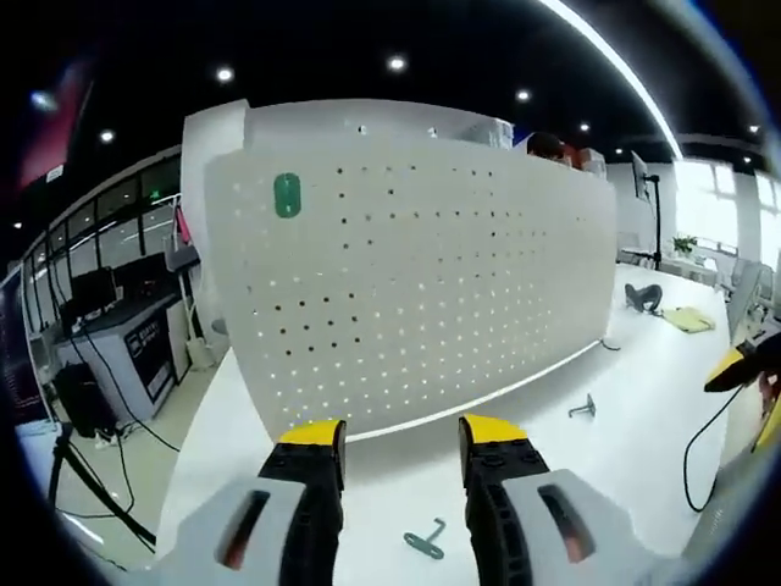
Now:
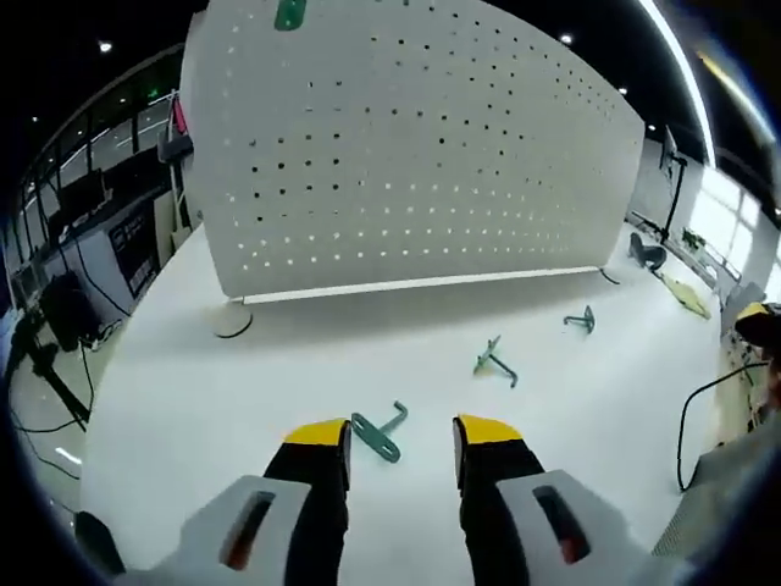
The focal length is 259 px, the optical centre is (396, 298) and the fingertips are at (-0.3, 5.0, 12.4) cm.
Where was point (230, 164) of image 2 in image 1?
[261, 327]
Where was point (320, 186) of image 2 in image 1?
[344, 341]
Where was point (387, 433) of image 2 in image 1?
[432, 541]
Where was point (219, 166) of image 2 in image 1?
[252, 330]
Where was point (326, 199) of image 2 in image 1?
[352, 351]
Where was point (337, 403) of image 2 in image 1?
[388, 527]
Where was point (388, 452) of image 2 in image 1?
[434, 553]
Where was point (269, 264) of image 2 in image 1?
[306, 407]
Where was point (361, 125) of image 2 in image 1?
[372, 284]
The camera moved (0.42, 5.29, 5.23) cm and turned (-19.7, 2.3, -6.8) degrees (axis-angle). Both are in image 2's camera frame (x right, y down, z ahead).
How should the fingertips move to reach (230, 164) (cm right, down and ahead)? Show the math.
Same point in image 1: (261, 327)
Lens distortion: too large to triangulate
Depth by eye ~ 17.8 cm
Right of the camera ~ -15.5 cm
Down from the camera ~ -12.5 cm
From the fingertips = (right, down, depth) - fingertips = (-15.5, -12.5, 17.8) - (-0.3, 5.0, 12.4) = (-15.2, -17.5, 5.4) cm
Between the fingers? no
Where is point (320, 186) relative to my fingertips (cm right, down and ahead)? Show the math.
Same point in image 1: (344, 341)
Lens distortion: too large to triangulate
Depth by eye ~ 22.2 cm
Right of the camera ~ -7.3 cm
Down from the camera ~ -10.7 cm
From the fingertips = (right, down, depth) - fingertips = (-7.3, -10.7, 22.2) - (-0.3, 5.0, 12.4) = (-7.0, -15.7, 9.8) cm
Between the fingers? no
